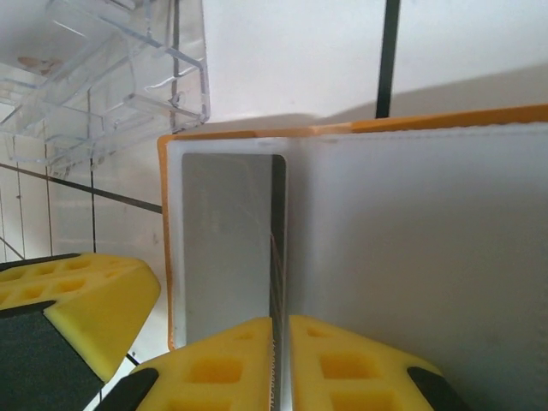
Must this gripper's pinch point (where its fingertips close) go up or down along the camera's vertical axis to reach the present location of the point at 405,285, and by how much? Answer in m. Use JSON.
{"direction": "up", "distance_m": 0.018}

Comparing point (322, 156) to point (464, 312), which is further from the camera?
point (322, 156)

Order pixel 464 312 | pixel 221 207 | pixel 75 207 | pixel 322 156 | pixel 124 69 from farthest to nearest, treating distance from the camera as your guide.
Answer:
pixel 75 207 > pixel 124 69 > pixel 221 207 > pixel 322 156 > pixel 464 312

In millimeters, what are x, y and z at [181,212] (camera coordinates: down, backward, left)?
(1, -133, 37)

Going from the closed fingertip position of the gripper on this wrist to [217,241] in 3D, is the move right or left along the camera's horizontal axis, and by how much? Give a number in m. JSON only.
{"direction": "left", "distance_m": 0.022}

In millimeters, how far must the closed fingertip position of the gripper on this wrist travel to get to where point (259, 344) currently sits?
21

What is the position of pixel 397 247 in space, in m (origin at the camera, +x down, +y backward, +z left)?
(0.009, -0.074, -0.027)

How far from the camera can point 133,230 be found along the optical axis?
191 mm

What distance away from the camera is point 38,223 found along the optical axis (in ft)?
1.045

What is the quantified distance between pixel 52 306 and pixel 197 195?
0.059 m

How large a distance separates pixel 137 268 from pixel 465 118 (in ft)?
0.398

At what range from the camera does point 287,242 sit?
0.097 meters

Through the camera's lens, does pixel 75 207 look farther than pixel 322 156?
Yes

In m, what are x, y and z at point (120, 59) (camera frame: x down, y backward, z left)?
(-0.074, -0.165, 0.076)

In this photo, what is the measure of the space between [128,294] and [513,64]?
13.6cm

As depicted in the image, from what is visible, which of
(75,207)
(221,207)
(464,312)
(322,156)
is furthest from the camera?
(75,207)

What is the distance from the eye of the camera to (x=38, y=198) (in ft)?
1.026

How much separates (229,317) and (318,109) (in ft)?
0.242

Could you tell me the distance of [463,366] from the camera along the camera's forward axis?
0.217ft

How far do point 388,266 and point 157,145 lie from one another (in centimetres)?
12.9

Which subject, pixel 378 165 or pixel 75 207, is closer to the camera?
pixel 378 165

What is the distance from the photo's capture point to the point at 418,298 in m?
0.071

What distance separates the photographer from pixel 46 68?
0.539ft

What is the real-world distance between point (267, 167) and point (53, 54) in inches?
4.89

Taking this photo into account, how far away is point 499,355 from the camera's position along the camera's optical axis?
6.2 centimetres

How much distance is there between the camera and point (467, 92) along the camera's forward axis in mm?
76

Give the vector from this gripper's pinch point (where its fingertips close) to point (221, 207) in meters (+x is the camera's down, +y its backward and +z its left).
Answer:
(-0.035, -0.022, 0.020)
